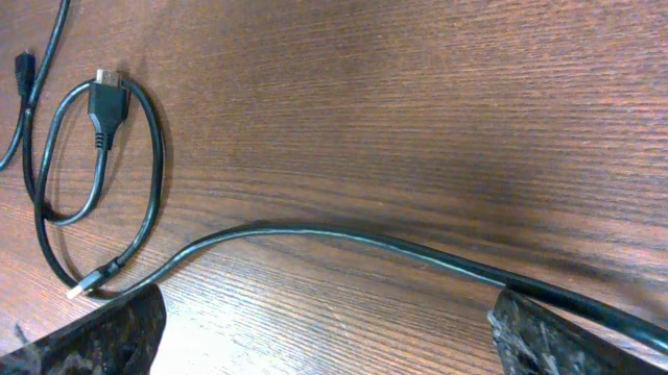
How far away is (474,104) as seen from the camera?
0.123 meters

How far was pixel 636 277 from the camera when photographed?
97 millimetres

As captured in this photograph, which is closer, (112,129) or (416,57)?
(416,57)

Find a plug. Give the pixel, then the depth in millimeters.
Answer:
(105, 105), 223 millimeters

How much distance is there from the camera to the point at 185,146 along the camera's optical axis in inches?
7.91

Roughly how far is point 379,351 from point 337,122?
0.317ft

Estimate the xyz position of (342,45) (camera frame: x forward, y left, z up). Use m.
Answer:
(0.153, -0.005, 0.064)

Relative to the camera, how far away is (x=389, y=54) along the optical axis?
0.141 m

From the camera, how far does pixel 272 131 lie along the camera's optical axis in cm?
16.9

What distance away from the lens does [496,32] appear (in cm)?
12.2

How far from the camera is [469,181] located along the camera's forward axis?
0.122 metres

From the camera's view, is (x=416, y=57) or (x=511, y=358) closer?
(x=511, y=358)

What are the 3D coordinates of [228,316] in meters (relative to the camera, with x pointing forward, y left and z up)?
(0.173, 0.053, -0.067)

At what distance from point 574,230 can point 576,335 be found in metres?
0.049

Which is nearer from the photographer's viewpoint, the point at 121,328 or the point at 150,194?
the point at 121,328

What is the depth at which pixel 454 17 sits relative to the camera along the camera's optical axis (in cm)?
12.9

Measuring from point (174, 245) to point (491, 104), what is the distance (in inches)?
7.06

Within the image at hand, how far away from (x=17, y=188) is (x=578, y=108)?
0.428 meters
